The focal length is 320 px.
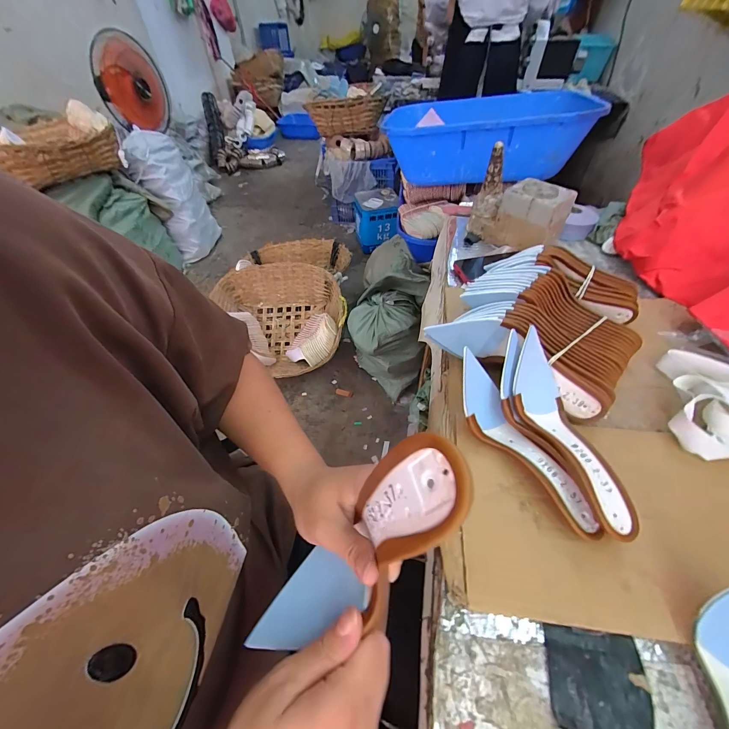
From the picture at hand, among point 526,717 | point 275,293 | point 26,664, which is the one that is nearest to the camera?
point 26,664

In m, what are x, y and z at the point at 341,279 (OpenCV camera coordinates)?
(-0.122, -0.446, 1.661)

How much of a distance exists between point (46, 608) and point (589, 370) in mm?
535

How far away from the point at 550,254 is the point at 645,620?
1.687 feet

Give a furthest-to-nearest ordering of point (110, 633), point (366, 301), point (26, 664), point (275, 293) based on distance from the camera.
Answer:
1. point (275, 293)
2. point (366, 301)
3. point (110, 633)
4. point (26, 664)

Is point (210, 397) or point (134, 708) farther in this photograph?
point (210, 397)

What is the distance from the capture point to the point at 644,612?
11.28 inches

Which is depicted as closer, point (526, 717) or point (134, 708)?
point (134, 708)

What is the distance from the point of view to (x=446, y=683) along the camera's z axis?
271 mm

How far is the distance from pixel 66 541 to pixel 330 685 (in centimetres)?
16.7

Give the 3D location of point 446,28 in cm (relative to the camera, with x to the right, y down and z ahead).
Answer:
(35.0, -143.1, 135.1)

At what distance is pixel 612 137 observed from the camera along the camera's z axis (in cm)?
163.5

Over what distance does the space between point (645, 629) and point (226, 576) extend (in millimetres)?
366

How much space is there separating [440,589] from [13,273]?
1.305 feet

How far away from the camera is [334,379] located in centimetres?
143.2

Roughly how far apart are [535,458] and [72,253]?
45.0 centimetres

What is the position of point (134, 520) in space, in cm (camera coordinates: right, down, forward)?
(-13.6, 9.2, 18.7)

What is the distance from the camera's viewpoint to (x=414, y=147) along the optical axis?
0.894 m

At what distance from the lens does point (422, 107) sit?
1.133 metres

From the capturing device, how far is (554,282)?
1.680ft

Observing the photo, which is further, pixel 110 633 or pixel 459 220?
pixel 459 220

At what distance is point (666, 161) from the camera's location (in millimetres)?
734

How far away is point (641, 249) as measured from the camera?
60.1cm
